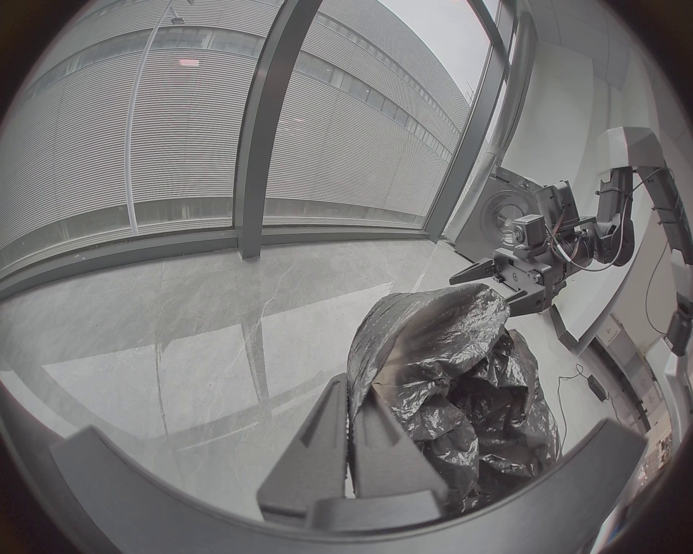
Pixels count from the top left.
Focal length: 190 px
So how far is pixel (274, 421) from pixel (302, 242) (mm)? around 679mm
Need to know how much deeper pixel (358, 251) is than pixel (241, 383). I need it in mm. around 611mm
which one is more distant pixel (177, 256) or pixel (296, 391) pixel (177, 256)
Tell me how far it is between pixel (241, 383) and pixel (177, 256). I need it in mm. around 494mm
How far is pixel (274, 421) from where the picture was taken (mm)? around 251mm
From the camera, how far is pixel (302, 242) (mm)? around 799mm
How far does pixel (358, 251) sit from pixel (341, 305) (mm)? around 414mm
